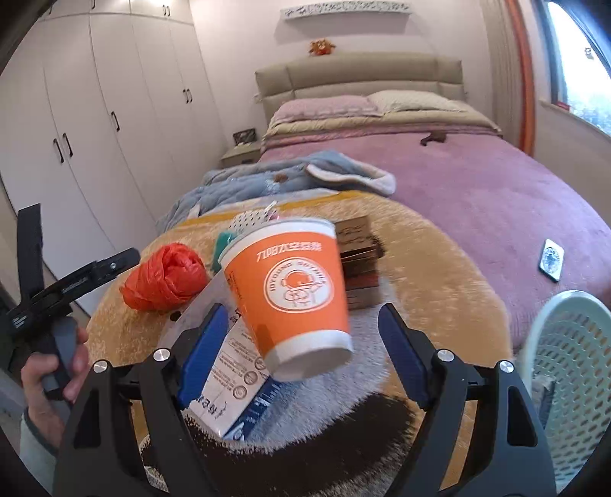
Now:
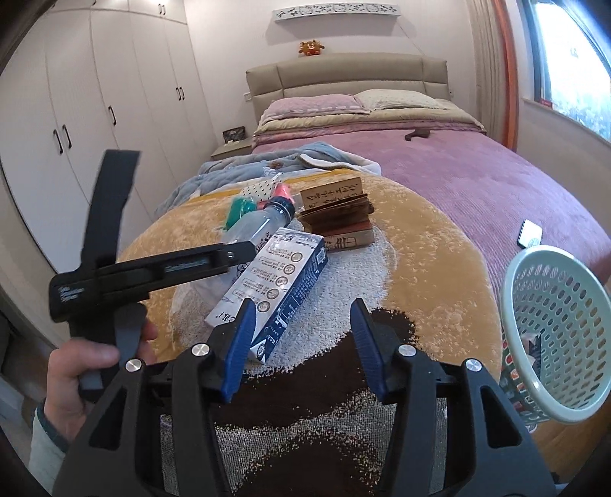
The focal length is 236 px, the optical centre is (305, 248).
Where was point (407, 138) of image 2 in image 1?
[422, 142]
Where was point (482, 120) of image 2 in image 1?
[499, 123]
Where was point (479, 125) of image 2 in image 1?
[495, 129]
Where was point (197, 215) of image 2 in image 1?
[187, 245]
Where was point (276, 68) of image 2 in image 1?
[286, 68]
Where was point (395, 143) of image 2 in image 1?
[410, 149]
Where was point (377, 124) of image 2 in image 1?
[391, 127]
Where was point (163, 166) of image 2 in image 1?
[170, 170]
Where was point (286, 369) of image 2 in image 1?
[266, 451]
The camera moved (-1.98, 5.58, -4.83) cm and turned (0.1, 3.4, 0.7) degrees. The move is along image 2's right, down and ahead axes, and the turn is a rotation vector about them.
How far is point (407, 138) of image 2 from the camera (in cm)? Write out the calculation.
Same point in image 1: (422, 142)
Lens distortion: too large to triangulate
Depth by eye ~ 113.8 cm
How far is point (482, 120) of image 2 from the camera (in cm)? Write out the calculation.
Same point in image 1: (499, 123)
Lens distortion: too large to triangulate
Depth by eye ~ 163.1 cm
